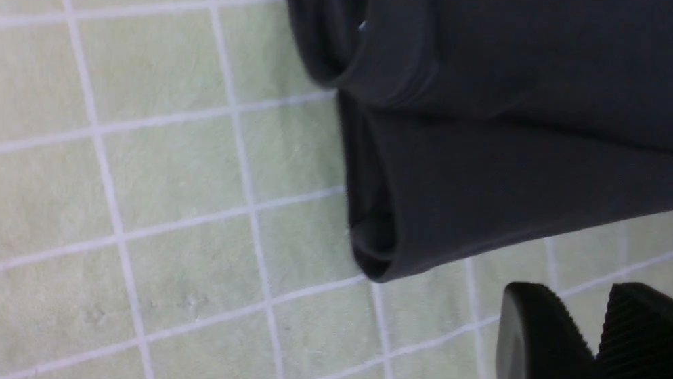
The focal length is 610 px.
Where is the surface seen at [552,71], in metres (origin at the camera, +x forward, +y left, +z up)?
(0.240, -0.085, 0.047)

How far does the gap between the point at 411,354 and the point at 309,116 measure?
0.379 feet

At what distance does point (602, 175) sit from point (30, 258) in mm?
225

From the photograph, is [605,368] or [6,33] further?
[6,33]

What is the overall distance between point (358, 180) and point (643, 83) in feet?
0.419

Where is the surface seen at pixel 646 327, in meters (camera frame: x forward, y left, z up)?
(0.100, -0.050, -0.022)

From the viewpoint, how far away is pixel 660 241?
0.325 m

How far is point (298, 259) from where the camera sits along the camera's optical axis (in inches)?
9.54

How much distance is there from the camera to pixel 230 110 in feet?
0.735

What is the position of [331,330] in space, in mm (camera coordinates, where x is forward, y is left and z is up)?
(252, 2, -58)

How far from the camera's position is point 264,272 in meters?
0.237

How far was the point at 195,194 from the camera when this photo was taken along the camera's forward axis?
0.730 feet

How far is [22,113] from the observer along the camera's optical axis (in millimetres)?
197

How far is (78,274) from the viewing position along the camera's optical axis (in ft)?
0.687

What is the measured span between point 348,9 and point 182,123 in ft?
0.243

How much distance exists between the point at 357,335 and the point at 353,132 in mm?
85

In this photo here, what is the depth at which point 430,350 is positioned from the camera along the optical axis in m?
0.275

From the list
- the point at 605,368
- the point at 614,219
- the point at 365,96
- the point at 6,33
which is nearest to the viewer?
the point at 605,368

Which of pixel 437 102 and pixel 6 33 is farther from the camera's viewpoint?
pixel 437 102

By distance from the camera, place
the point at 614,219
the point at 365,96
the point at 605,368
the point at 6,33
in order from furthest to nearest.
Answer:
1. the point at 614,219
2. the point at 365,96
3. the point at 6,33
4. the point at 605,368

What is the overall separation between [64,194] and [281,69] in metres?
0.087

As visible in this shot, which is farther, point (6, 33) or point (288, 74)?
point (288, 74)

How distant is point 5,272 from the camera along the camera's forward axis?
7.88 inches
